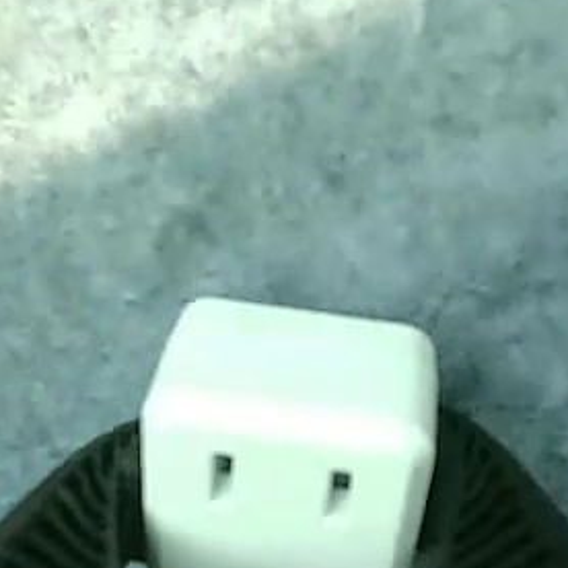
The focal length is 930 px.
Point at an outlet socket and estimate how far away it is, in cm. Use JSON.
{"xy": [293, 394], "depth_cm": 9.9}
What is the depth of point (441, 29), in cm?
11.5
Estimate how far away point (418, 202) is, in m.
0.123
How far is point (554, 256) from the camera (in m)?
0.125
